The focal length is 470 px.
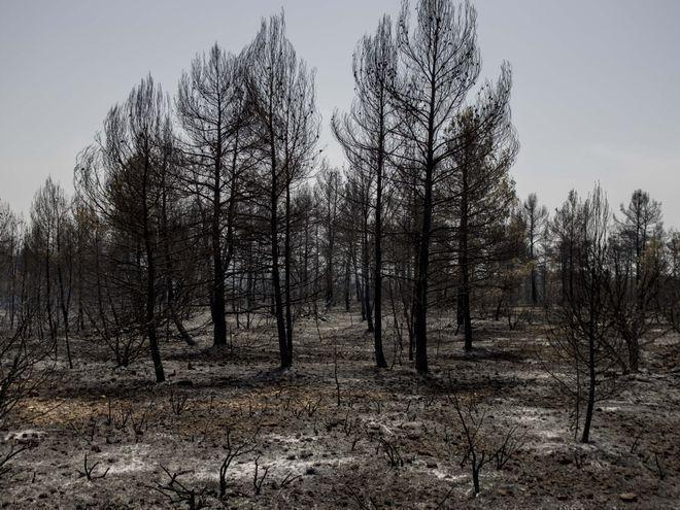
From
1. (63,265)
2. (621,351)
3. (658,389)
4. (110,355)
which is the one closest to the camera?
(658,389)

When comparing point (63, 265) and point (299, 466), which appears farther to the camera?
point (63, 265)

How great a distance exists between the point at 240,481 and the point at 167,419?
320 centimetres

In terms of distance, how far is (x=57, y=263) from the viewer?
2773cm

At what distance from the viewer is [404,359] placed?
52.8ft

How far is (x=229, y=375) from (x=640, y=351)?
12709mm

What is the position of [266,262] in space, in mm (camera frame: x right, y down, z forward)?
(-2317, 225, 15032)

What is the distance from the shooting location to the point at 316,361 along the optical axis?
51.8 ft

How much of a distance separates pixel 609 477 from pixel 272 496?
13.8 feet

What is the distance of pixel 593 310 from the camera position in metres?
6.46

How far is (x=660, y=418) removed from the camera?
834 centimetres

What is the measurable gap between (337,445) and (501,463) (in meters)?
2.28

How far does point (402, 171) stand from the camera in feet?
40.5

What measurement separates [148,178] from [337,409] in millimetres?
7068

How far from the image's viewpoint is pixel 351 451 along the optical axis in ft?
21.6

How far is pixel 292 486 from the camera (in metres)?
5.51

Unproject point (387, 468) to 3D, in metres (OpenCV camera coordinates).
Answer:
(0.62, 2.75, 6.04)

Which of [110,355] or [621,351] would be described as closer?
[621,351]

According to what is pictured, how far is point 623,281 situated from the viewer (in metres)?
7.89

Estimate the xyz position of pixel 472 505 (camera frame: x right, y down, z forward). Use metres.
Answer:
(1.48, 2.79, 5.17)

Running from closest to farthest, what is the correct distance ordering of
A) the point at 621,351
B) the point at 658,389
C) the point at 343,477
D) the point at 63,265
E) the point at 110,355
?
the point at 343,477
the point at 658,389
the point at 621,351
the point at 110,355
the point at 63,265

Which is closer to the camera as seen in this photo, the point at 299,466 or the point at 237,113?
the point at 299,466

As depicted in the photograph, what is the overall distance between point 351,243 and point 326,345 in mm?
5305
